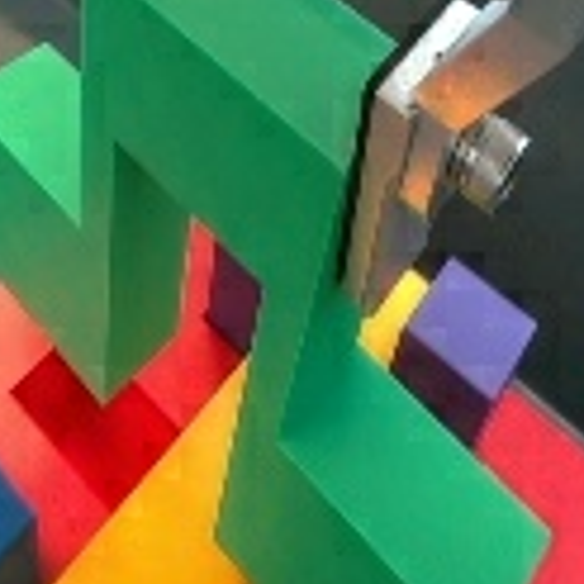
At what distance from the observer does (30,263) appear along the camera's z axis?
0.625ft

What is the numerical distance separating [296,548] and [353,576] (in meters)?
0.015

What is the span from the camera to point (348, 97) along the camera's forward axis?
0.120 meters

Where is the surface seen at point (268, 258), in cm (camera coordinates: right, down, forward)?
(-0.4, -0.4, 12.9)

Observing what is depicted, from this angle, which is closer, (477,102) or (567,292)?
(477,102)

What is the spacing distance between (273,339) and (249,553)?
0.054 meters

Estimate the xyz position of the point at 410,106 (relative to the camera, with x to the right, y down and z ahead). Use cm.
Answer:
(1.6, -1.9, 10.1)

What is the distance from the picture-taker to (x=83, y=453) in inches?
11.04

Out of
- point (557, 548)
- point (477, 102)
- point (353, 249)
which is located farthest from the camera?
point (557, 548)

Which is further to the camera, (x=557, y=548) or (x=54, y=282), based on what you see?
(x=557, y=548)

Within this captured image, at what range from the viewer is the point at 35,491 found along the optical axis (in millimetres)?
232

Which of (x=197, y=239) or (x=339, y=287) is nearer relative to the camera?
(x=339, y=287)

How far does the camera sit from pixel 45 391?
26.9 cm

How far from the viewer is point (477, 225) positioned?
0.361 metres

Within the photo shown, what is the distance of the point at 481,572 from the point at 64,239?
0.353 feet

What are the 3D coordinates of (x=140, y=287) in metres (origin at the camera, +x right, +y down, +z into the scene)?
(-0.037, -0.001, 0.179)

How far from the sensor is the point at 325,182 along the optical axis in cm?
11.4

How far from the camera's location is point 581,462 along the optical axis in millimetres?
278

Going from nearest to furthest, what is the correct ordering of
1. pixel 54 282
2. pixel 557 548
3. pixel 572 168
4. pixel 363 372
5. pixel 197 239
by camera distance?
pixel 363 372 → pixel 54 282 → pixel 557 548 → pixel 197 239 → pixel 572 168

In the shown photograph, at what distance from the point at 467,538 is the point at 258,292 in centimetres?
12.4

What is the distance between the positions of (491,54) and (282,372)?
0.201ft

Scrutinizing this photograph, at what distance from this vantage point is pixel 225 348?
276mm
